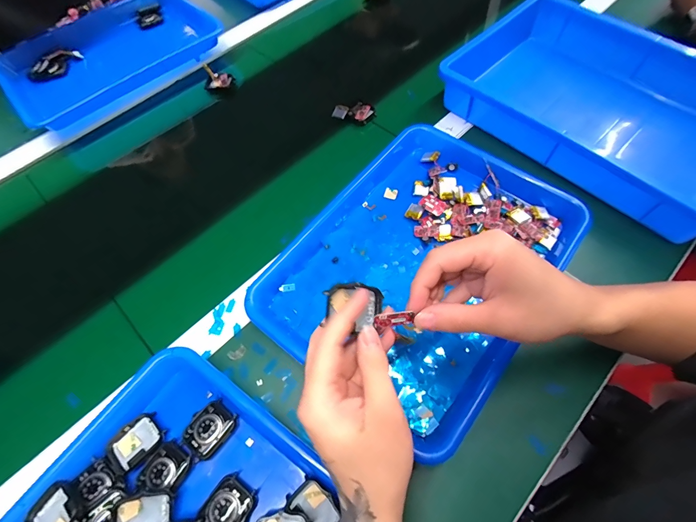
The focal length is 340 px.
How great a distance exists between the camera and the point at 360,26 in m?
1.13

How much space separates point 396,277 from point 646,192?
0.27m

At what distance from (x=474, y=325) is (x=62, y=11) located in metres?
0.94

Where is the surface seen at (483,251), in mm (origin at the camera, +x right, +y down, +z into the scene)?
(91, -6, 224)

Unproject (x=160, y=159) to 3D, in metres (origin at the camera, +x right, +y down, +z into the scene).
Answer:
(-0.537, -0.291, 1.004)

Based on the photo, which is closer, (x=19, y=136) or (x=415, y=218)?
(x=415, y=218)

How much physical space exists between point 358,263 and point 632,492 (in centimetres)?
30.0

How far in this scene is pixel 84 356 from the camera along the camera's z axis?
3.441 feet

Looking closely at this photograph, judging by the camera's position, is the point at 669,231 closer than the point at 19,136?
Yes

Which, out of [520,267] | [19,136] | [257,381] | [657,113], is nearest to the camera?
[520,267]

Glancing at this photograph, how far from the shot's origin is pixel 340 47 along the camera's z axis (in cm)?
118.4

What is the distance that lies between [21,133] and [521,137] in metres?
0.75

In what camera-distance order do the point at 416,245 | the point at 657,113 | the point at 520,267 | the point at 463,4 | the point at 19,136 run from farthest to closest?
1. the point at 463,4
2. the point at 19,136
3. the point at 657,113
4. the point at 416,245
5. the point at 520,267

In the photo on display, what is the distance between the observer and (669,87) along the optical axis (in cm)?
45.5

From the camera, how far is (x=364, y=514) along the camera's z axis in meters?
0.20

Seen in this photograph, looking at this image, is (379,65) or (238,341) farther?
(379,65)

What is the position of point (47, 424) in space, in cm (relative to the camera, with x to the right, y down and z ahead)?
(-79.6, 43.3, 92.9)

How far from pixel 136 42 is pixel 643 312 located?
0.81 metres

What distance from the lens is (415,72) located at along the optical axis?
1.35m

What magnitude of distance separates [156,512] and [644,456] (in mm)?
396

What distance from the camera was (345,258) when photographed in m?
0.39

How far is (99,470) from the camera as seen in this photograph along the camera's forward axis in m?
0.30

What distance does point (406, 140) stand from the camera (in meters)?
0.46
